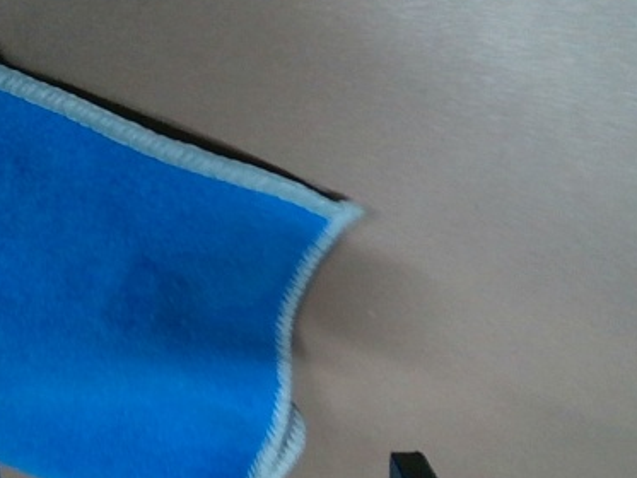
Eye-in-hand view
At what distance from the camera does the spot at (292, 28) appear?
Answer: Approx. 17cm.
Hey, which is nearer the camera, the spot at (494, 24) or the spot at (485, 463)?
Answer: The spot at (494, 24).
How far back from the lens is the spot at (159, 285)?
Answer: Approx. 19cm.
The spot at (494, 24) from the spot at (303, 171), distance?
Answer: Approx. 6cm.
